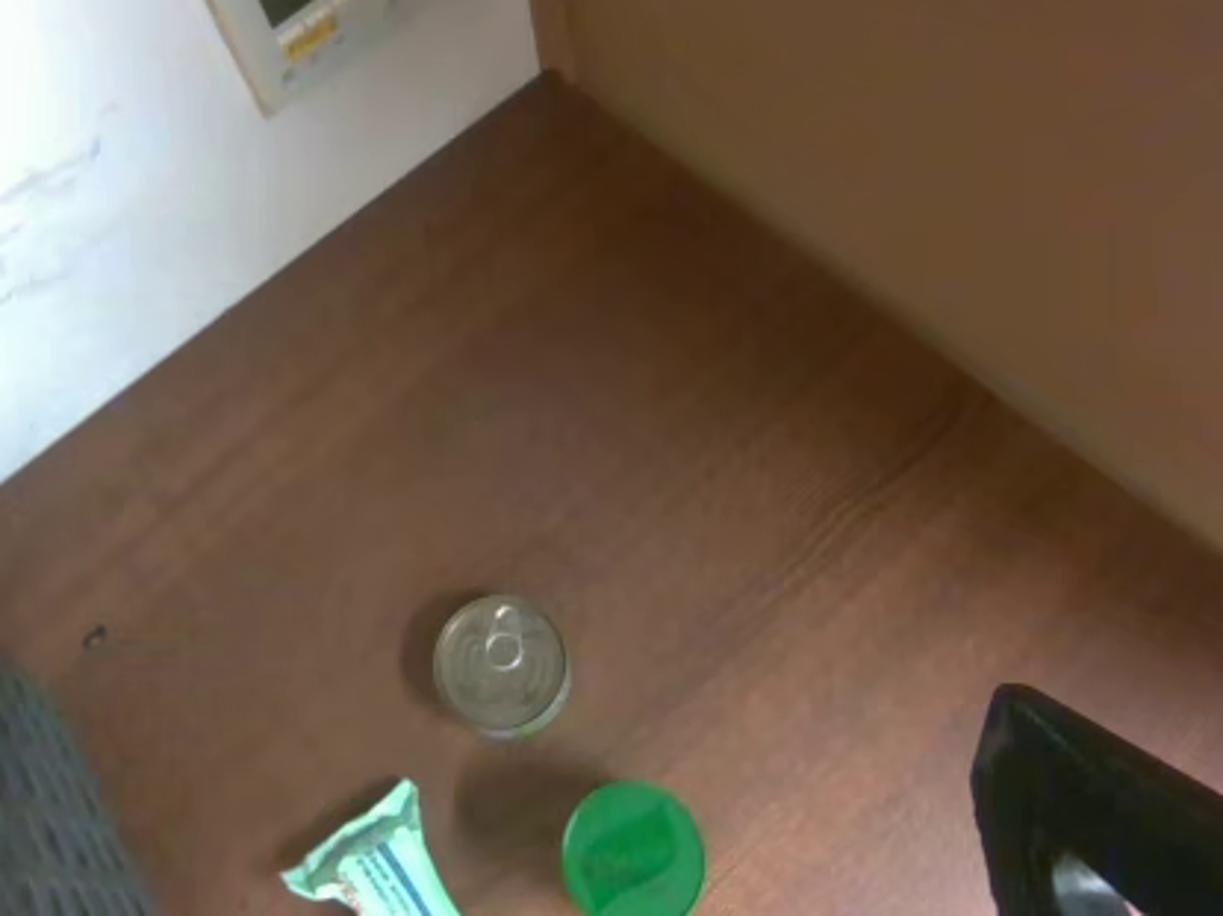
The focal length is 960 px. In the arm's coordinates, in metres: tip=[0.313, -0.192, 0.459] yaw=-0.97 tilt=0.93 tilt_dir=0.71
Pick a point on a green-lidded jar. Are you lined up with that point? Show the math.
Green-lidded jar: pixel (635, 867)
Spot straight below the gripper: (614, 863)
Gap right in the image ≈ 0.009 m
Gap up in the image ≈ -0.001 m
Image right, in the arm's axes = (cos(yaw), sin(yaw)) = (cos(-0.97), sin(-0.97)) = (0.565, -0.825)
Image up, in the arm's axes = (-sin(yaw), cos(yaw)) = (0.825, 0.565)
Move = gap right · image right + gap up · image up = 0.009 · (0.565, -0.825) + (-0.001) · (0.825, 0.565) = (0.004, -0.008) m
Target = tip + move = (0.313, -0.192) + (0.004, -0.008) = (0.317, -0.200) m
Distance to move = √(0.004² + (-0.008)²) = 0.009 m
Lined up (within 0.02 m)? 0.009 < 0.02, so yes
